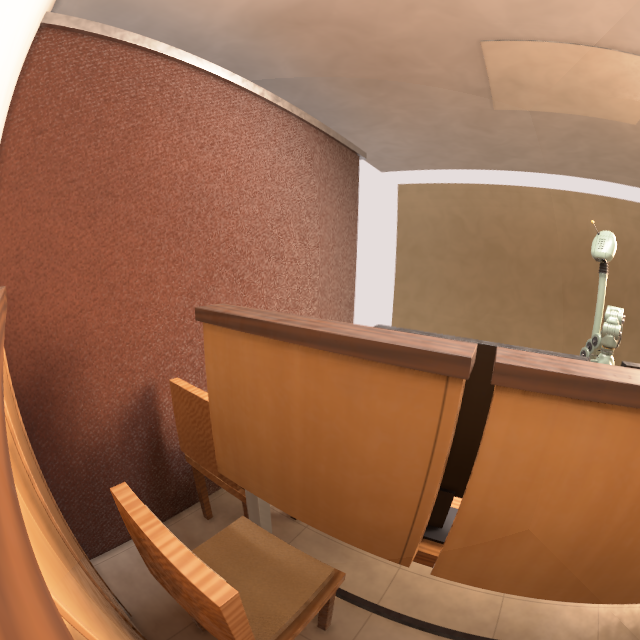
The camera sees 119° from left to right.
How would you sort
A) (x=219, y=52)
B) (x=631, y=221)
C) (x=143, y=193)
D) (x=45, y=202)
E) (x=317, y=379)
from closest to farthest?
1. (x=317, y=379)
2. (x=45, y=202)
3. (x=143, y=193)
4. (x=219, y=52)
5. (x=631, y=221)

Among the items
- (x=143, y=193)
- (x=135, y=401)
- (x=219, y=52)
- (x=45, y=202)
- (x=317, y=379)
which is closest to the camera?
(x=317, y=379)

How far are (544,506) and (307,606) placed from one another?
75.3cm

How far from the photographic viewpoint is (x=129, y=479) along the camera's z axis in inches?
49.07

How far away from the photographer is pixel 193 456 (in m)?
1.315

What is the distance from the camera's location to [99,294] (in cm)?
108.7

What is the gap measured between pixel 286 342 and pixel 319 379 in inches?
4.52

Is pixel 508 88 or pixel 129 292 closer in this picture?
pixel 129 292

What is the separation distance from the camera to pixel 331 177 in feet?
7.977

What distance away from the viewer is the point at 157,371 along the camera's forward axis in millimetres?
1383

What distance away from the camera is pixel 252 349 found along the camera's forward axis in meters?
0.770

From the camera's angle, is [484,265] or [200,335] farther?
[484,265]

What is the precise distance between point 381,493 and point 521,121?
10.516ft

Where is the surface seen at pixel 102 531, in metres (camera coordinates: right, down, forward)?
(-1.148, 1.116, 1.073)

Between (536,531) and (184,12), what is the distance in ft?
8.446

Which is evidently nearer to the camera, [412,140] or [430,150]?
[412,140]

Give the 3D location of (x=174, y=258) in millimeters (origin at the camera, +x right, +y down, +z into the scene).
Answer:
(-717, -303, 1389)

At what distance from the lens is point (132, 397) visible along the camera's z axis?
126.9cm

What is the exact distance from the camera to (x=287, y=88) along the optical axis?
209.1 cm

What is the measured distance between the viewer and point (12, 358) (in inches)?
30.18

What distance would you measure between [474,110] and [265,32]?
1.912 m

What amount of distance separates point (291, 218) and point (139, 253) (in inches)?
45.02

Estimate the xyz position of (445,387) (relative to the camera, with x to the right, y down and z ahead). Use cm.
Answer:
(22.4, 12.1, 51.3)
